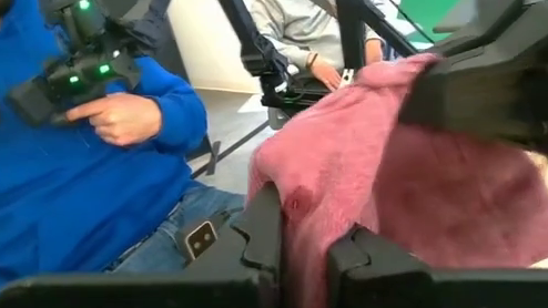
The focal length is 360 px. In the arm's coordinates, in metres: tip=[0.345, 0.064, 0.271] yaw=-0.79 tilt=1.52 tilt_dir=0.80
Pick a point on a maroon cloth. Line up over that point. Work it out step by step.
Maroon cloth: at (443, 190)
Spot straight below the gripper: (288, 194)
Error right in the image ≈ 0.066 m
Error up in the image ≈ 0.044 m
Image right, in the arm's axes = (cos(yaw), sin(yaw)) = (cos(-0.79), sin(-0.79)) = (0.704, -0.710)
Image up, in the arm's axes = (-sin(yaw), cos(yaw)) = (0.710, 0.704)
Move = error right * image right + error up * image up = 0.066 * (0.704, -0.710) + 0.044 * (0.710, 0.704) = (0.078, -0.016) m
New position = tip + move = (0.345, 0.064) + (0.078, -0.016) = (0.423, 0.048) m
Distance to move = sqrt(0.078^2 + (-0.016)^2) = 0.080 m
Lined up before the move (within 0.02 m)? 0.080 >= 0.02, so no
